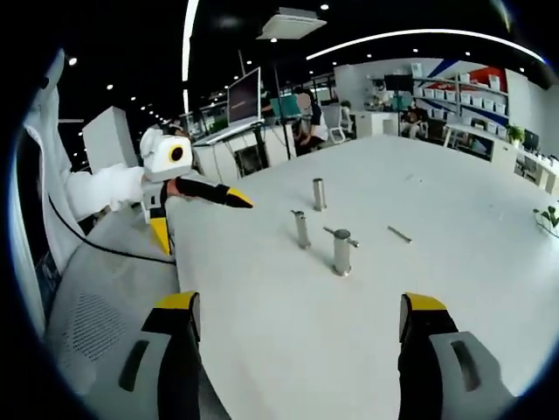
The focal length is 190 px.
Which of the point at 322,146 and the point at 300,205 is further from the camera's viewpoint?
the point at 322,146

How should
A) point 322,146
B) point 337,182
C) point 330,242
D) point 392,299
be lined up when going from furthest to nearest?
point 322,146 → point 337,182 → point 330,242 → point 392,299

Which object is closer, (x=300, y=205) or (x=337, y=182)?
(x=300, y=205)

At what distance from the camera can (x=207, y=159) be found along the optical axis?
1.471 meters

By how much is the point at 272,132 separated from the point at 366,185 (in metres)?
1.861

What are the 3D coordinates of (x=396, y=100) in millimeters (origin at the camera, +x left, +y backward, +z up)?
(-2225, -2871, 2394)

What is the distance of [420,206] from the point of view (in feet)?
1.050

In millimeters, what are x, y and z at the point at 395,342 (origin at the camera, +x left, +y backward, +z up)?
(-108, -135, -131)

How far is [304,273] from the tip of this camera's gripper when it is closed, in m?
0.123

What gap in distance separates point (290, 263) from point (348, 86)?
5823 mm

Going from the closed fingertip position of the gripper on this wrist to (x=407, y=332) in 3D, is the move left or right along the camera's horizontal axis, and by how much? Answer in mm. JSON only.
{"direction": "right", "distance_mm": 56}

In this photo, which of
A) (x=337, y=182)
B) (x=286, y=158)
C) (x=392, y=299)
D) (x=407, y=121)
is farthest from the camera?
(x=407, y=121)

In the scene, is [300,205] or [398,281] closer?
[398,281]

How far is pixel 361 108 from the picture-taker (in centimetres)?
436.9

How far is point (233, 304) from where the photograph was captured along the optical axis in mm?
218

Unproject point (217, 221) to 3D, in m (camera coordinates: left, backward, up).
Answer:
(0.171, -0.410, -0.016)

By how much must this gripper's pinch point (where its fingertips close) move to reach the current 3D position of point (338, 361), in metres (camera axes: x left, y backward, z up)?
(-0.043, -0.010, -0.082)

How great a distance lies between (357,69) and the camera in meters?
3.939

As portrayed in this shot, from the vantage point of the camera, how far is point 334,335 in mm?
163

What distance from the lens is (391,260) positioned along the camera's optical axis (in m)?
0.230

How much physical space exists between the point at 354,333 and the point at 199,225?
0.396 m

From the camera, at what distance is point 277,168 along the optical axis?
2.152ft

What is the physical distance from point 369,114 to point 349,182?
3181mm

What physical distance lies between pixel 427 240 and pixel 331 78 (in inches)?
235.02

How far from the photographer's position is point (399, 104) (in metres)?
2.897

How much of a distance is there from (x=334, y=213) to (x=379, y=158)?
1.279 feet

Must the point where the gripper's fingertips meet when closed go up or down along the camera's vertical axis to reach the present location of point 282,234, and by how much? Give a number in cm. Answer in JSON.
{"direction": "up", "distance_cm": 2.8}
